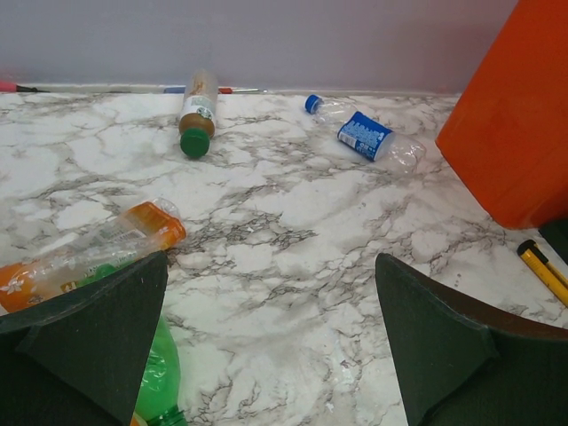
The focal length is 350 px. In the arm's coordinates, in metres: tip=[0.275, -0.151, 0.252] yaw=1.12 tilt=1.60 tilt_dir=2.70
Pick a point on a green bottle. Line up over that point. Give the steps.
Green bottle: pixel (156, 404)
Where the gripper would land: (222, 402)
Gap right in the picture ≈ -0.054 m
Gap up in the picture ≈ -0.012 m
Picture right, in the arm's axes = (cos(yaw), sin(yaw)) = (cos(1.12), sin(1.12)) = (0.436, 0.900)
Picture up, in the arm's axes = (-sin(yaw), cos(yaw)) = (-0.900, 0.436)
Move = gap right × picture right + gap up × picture up = -0.054 × (0.436, 0.900) + (-0.012) × (-0.900, 0.436) = (-0.013, -0.054) m
Target = tip + move = (0.275, -0.151) + (-0.013, -0.054) = (0.262, -0.205) m
Length of the move = √((-0.013)² + (-0.054)²) = 0.056 m
Lined up already (within 0.02 m)? 0.056 ≥ 0.02, so no
